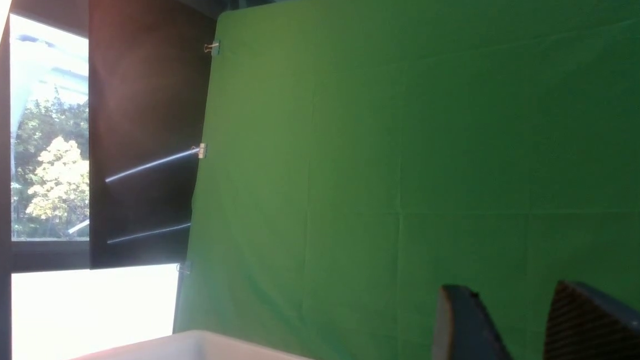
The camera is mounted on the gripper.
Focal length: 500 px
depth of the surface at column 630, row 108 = 26.1 in.
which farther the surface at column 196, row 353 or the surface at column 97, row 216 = The surface at column 97, row 216.
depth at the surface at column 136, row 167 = 49.4 in.
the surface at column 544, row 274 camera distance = 27.0 in.
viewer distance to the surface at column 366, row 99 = 35.2 in.
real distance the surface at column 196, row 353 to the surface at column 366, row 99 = 22.5 in.
